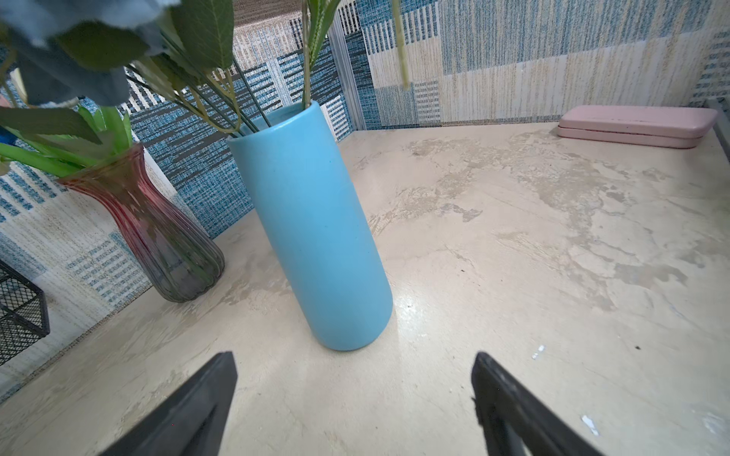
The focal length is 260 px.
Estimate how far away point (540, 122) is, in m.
0.52
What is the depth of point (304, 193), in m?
0.18
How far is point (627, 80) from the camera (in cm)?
46.0
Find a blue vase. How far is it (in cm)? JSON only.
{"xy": [292, 170], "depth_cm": 17.1}
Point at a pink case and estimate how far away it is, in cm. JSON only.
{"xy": [591, 127], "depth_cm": 41.7}
